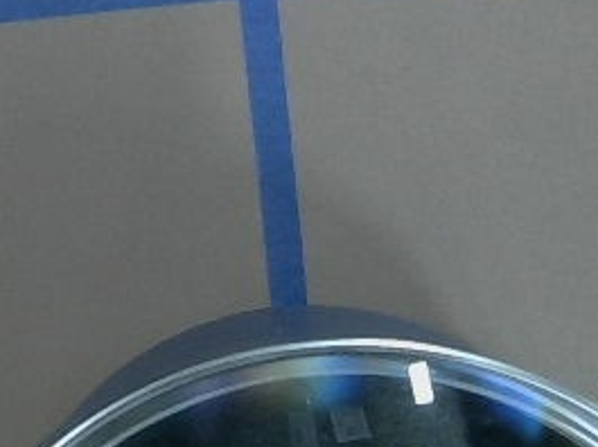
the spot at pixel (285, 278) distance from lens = 27.9cm
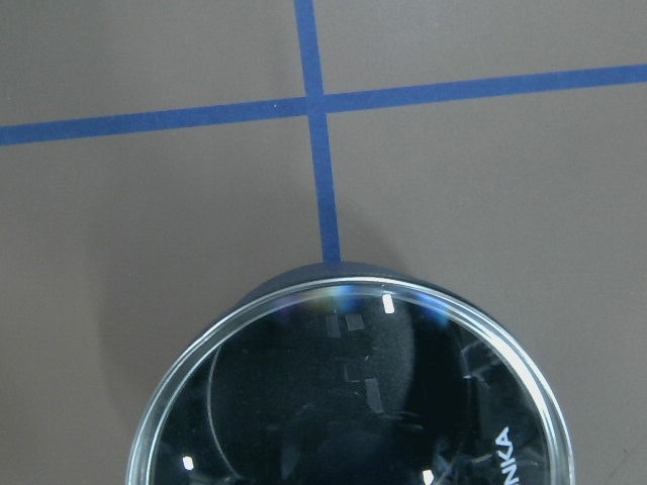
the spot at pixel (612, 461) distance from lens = 28.3cm
